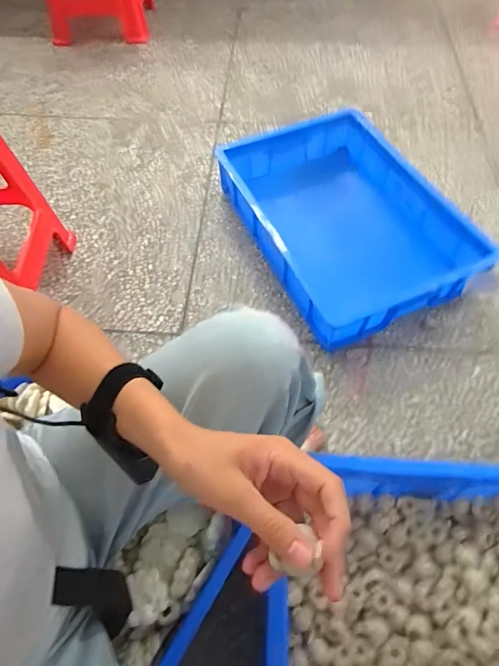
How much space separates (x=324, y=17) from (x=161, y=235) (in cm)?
136.4

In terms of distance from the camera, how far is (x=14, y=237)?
42.01 inches

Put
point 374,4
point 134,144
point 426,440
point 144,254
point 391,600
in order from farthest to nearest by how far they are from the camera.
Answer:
point 374,4 > point 134,144 > point 144,254 > point 426,440 > point 391,600

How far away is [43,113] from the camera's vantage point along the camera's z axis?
4.372 ft

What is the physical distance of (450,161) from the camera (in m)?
1.220

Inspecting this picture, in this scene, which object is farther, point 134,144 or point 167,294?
point 134,144

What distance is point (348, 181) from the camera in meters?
1.091

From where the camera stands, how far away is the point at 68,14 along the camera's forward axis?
1496 mm

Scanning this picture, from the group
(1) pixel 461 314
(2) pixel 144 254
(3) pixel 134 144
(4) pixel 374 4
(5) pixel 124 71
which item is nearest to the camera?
(1) pixel 461 314

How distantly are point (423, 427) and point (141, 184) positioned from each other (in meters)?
0.941

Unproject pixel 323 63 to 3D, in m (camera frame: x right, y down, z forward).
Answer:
(0.254, -0.928, 1.474)

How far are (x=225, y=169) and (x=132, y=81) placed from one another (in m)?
0.673

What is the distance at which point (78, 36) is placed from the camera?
1534 mm

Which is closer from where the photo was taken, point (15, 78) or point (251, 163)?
point (251, 163)

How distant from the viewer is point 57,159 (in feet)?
3.950

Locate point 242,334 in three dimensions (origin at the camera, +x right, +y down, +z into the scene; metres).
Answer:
(-0.007, 0.002, 0.433)

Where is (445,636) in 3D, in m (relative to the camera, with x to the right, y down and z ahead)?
(0.236, 0.366, 0.522)

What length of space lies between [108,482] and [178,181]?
2.979 feet

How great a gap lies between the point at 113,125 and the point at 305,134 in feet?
2.068

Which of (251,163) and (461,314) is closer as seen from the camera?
(461,314)

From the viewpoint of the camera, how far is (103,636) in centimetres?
45.7

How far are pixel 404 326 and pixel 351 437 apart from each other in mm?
268

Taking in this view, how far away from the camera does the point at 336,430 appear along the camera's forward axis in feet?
2.716
